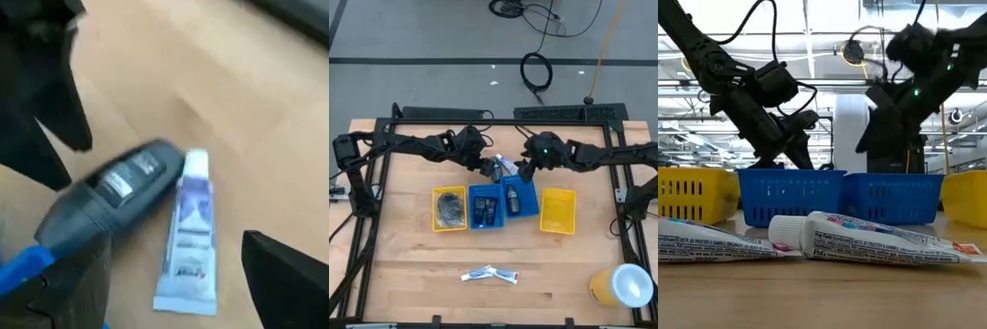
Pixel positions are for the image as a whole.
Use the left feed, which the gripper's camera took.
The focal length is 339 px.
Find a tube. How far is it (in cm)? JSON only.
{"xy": [188, 232], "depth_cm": 20.3}
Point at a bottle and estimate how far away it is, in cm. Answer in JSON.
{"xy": [110, 196], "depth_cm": 19.8}
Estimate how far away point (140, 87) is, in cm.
28.6
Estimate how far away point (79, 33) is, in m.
0.336
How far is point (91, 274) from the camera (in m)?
0.079
